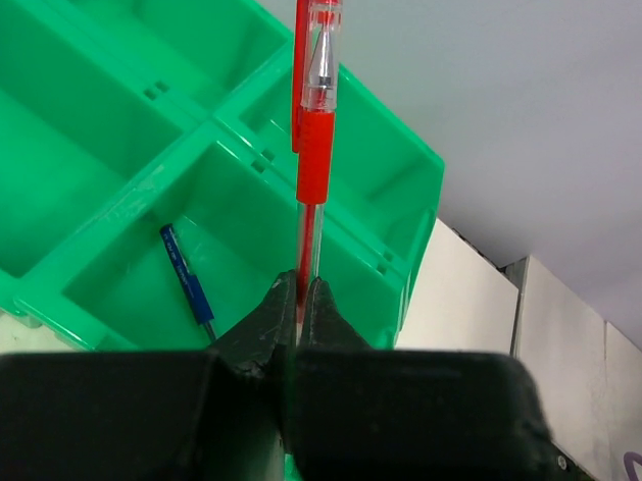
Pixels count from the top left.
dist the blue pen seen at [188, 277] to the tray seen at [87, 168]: 9.3cm
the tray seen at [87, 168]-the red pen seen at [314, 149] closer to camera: the red pen
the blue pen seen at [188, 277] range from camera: 23.4cm
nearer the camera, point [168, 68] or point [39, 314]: point [39, 314]
